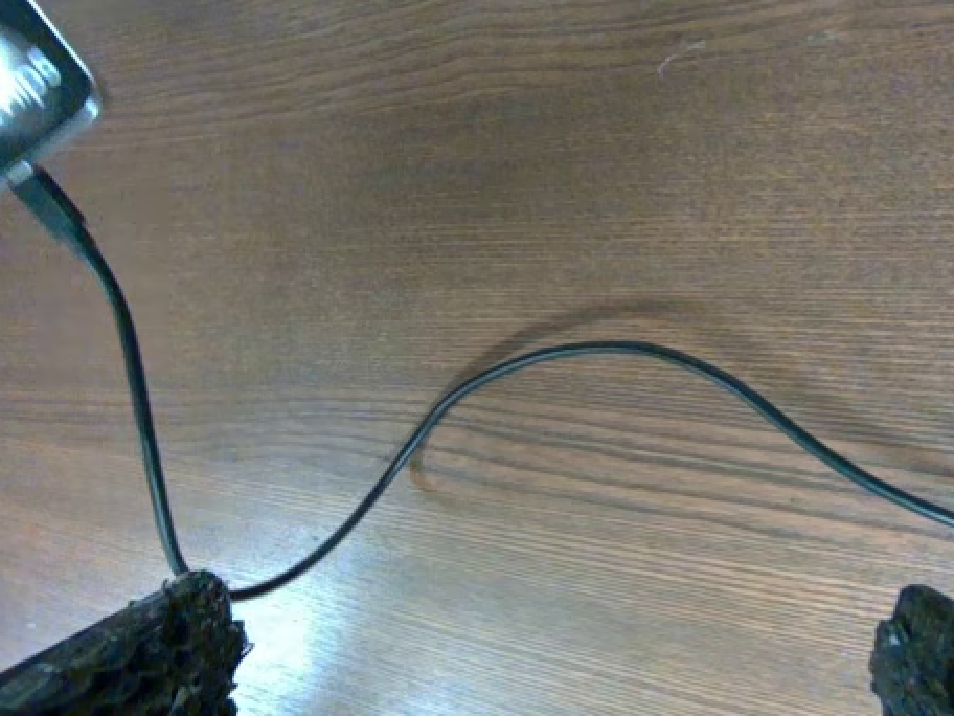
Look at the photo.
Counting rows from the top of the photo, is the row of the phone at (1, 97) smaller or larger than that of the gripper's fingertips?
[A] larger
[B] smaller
B
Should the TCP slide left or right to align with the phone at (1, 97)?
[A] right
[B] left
B
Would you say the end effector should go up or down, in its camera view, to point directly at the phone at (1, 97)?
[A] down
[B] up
B
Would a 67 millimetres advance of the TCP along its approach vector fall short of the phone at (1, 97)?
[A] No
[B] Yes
B
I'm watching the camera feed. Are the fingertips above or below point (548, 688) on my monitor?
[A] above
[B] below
A
